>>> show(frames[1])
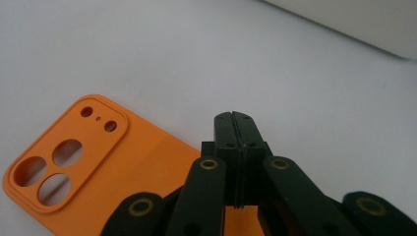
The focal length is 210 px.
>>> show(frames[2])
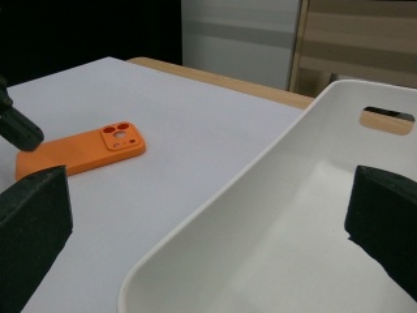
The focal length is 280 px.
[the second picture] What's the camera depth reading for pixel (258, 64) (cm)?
about 155.5 cm

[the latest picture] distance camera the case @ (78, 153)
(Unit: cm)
about 32.5 cm

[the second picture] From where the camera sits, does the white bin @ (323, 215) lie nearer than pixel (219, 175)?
yes

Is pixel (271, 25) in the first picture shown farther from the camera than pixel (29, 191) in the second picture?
yes

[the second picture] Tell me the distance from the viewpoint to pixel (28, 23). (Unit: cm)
about 94.7 cm

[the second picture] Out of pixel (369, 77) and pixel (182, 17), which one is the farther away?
pixel (182, 17)

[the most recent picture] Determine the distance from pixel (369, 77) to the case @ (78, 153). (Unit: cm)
about 134.0 cm

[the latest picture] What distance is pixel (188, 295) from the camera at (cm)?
about 15.9 cm

